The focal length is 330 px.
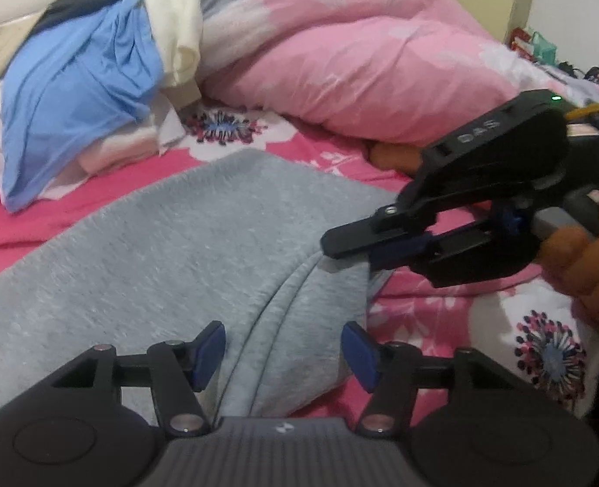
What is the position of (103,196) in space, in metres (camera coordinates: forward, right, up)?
(0.295, -0.205, 0.050)

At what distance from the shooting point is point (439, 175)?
138 mm

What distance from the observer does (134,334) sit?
18.1 cm

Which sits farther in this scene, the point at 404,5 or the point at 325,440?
the point at 404,5

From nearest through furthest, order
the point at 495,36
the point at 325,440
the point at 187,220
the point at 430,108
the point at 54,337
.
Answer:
the point at 325,440
the point at 54,337
the point at 187,220
the point at 430,108
the point at 495,36

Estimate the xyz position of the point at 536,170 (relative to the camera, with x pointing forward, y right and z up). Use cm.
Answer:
(13.2, 12.2, 3.8)

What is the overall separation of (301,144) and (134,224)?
0.260m

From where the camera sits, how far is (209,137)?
416 mm

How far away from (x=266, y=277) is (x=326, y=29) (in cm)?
36.3

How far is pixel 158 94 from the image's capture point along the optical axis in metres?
0.375

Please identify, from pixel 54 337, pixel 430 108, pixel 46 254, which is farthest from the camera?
pixel 430 108

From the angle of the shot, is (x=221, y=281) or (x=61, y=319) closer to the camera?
(x=61, y=319)

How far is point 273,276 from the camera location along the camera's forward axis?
0.228 meters

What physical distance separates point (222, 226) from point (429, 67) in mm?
296

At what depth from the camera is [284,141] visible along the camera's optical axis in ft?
1.413

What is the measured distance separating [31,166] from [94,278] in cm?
19.6

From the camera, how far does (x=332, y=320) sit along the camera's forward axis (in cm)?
16.6

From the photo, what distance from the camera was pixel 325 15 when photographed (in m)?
0.385

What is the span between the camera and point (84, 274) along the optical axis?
191 millimetres

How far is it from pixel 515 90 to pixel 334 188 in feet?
0.844

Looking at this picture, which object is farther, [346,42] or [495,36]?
[495,36]

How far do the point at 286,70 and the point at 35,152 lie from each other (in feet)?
1.089

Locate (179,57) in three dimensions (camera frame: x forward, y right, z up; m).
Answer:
(0.356, -0.153, 0.246)
